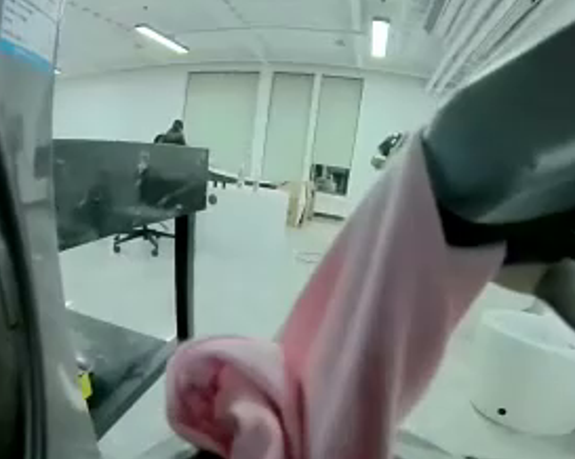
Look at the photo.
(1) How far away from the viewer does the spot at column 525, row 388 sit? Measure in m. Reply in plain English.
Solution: It's 0.91 metres away.
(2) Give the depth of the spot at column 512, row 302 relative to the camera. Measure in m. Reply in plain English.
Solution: The camera is 1.61 metres from the spot at column 512, row 302.
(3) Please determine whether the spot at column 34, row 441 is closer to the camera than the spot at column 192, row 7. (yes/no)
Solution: Yes
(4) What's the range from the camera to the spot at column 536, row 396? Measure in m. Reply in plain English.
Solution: Roughly 0.89 metres.
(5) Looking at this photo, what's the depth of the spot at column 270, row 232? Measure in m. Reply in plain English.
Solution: Approximately 3.05 metres.
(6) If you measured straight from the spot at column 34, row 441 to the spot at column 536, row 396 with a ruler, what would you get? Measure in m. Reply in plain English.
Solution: That's roughly 1.40 metres.
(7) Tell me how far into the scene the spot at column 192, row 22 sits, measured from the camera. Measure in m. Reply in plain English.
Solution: The camera is 4.03 metres from the spot at column 192, row 22.
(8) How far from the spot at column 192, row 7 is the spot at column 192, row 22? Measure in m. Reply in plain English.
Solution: Roughly 0.38 metres.
